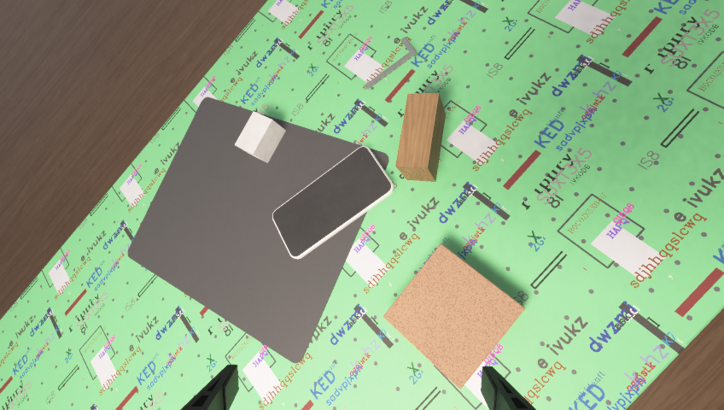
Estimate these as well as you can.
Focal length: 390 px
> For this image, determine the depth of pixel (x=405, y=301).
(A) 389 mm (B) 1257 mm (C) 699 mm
A
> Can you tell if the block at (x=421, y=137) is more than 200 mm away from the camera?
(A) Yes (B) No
A
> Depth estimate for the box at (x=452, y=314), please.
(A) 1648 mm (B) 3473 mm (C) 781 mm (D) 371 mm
D
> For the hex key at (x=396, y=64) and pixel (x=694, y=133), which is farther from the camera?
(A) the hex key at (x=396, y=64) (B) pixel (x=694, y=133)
A
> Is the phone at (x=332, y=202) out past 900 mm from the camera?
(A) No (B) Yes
A
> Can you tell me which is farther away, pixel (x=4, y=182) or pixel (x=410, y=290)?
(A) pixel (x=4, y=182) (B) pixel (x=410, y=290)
A
